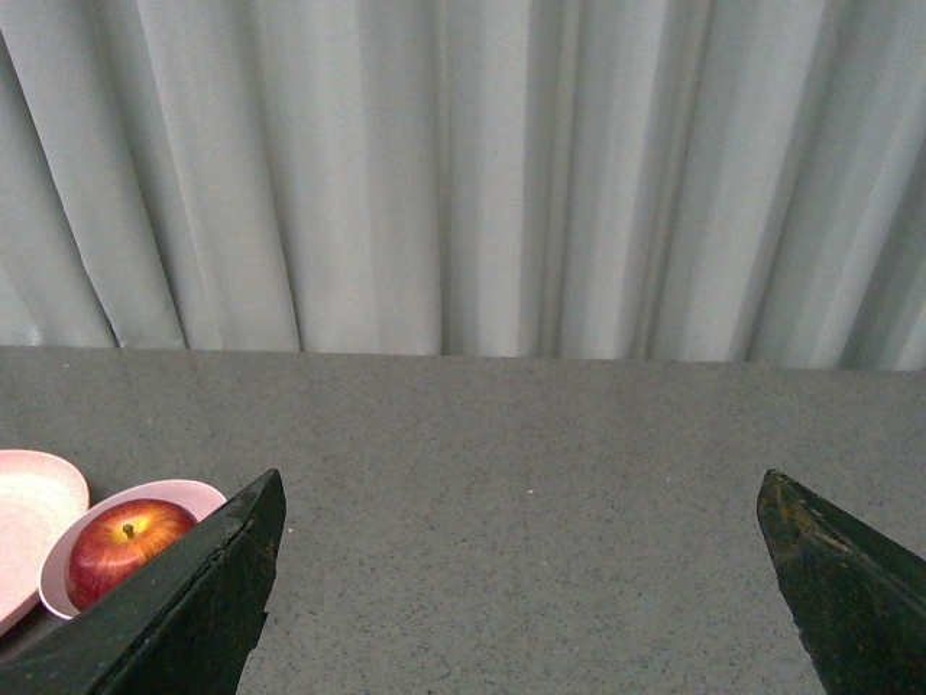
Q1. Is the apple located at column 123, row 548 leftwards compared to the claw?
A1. Yes

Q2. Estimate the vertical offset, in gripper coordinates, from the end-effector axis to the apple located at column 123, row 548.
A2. 219 millimetres down

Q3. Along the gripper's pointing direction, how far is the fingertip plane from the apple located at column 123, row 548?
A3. 176 millimetres

